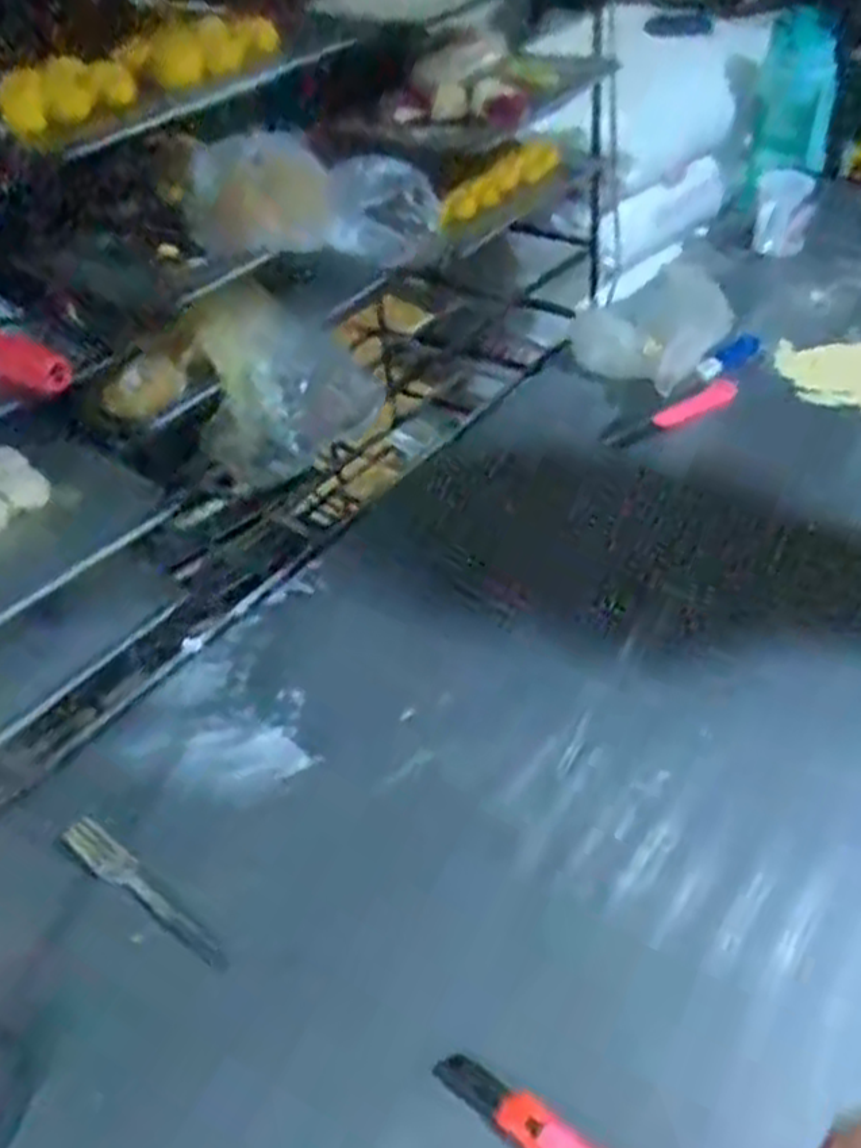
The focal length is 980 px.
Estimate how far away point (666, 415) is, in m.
1.14
